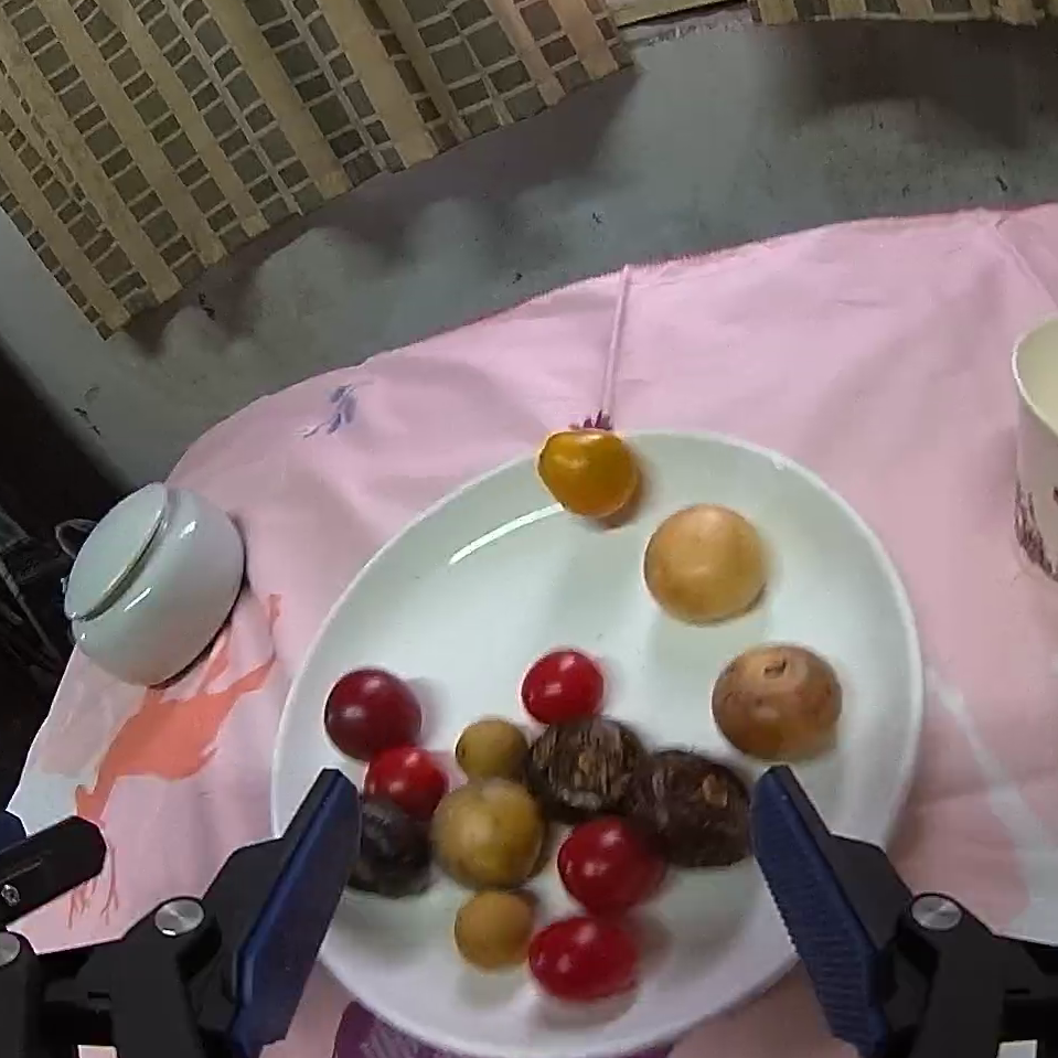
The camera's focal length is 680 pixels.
Question: If a vertical line swept across the image from left to right, which would it hit last: the pale green lidded jar or the yellow-orange fruit near x=588, y=472?
A. the pale green lidded jar
B. the yellow-orange fruit
Answer: B.

Question: Which would be less likely to stick out past the edges of a small coaster if placed on it, the pale green lidded jar or the yellow-orange fruit near x=588, y=472?
A. the yellow-orange fruit
B. the pale green lidded jar
Answer: A.

Question: Were this image turned on its side counterclockwise, would the pale green lidded jar be shown above or below the yellow-orange fruit near x=588, y=472?
A. above
B. below
Answer: B.

Question: Is this statement false or true: the pale green lidded jar is larger than the yellow-orange fruit near x=588, y=472 in real life?
A. false
B. true
Answer: B.

